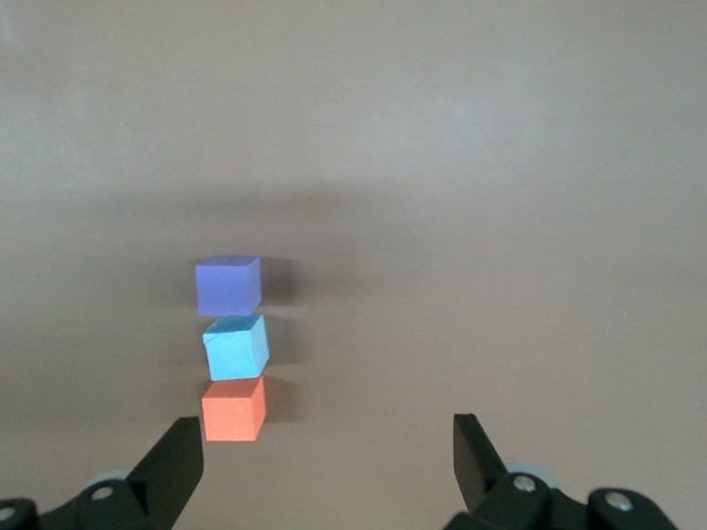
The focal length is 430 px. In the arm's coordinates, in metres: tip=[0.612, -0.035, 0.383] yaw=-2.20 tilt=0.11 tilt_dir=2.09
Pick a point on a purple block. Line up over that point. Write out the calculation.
Purple block: pixel (229, 292)
Spot straight below the gripper: (357, 249)
Offset right in the picture ≈ -0.147 m
Offset up in the picture ≈ -0.039 m
Picture right, in the arm's axes = (cos(yaw), sin(yaw)) = (cos(-2.20), sin(-2.20)) = (-0.589, -0.808)
Picture up, in the arm's axes = (-sin(yaw), cos(yaw)) = (0.808, -0.589)
Move = offset right × picture right + offset up × picture up = -0.147 × (-0.589, -0.808) + (-0.039) × (0.808, -0.589) = (0.055, 0.142) m
New position = tip + move = (0.612, -0.035) + (0.055, 0.142) = (0.667, 0.107) m
Length of the move = √(0.055² + 0.142²) = 0.152 m
Lined up before the move (within 0.02 m)? 0.152 ≥ 0.02, so no
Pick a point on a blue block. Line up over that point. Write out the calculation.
Blue block: pixel (236, 339)
Spot straight below the gripper: (357, 249)
Offset right in the picture ≈ -0.143 m
Offset up in the picture ≈ -0.098 m
Picture right, in the arm's axes = (cos(yaw), sin(yaw)) = (cos(-2.20), sin(-2.20)) = (-0.589, -0.808)
Picture up, in the arm's axes = (-sin(yaw), cos(yaw)) = (0.808, -0.589)
Move = offset right × picture right + offset up × picture up = -0.143 × (-0.589, -0.808) + (-0.098) × (0.808, -0.589) = (0.005, 0.173) m
New position = tip + move = (0.612, -0.035) + (0.005, 0.173) = (0.617, 0.138) m
Length of the move = √(0.005² + 0.173²) = 0.173 m
Lined up before the move (within 0.02 m)? 0.173 ≥ 0.02, so no
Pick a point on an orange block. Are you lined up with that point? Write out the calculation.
Orange block: pixel (234, 403)
Spot straight below the gripper: (357, 249)
Offset right in the picture ≈ -0.154 m
Offset up in the picture ≈ -0.185 m
Picture right, in the arm's axes = (cos(yaw), sin(yaw)) = (cos(-2.20), sin(-2.20)) = (-0.589, -0.808)
Picture up, in the arm's axes = (-sin(yaw), cos(yaw)) = (0.808, -0.589)
Move = offset right × picture right + offset up × picture up = -0.154 × (-0.589, -0.808) + (-0.185) × (0.808, -0.589) = (-0.059, 0.233) m
New position = tip + move = (0.612, -0.035) + (-0.059, 0.233) = (0.553, 0.198) m
Length of the move = √((-0.059)² + 0.233²) = 0.240 m
Lined up (within 0.02 m)? 0.240 ≥ 0.02, so no
